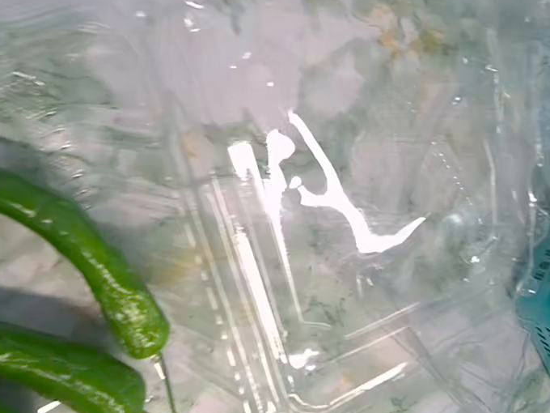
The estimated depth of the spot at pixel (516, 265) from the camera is 16.9 in.
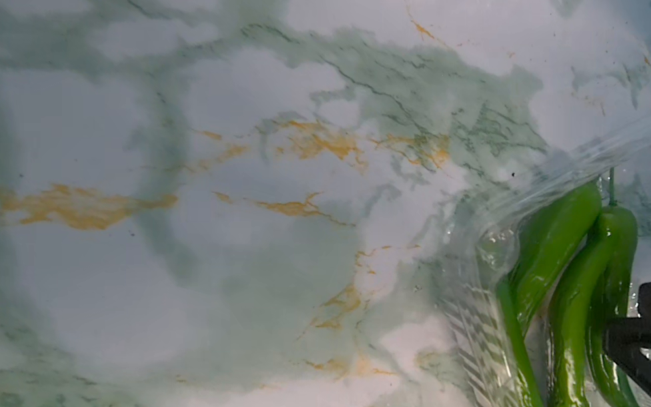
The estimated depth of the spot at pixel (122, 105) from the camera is 5.9 in.
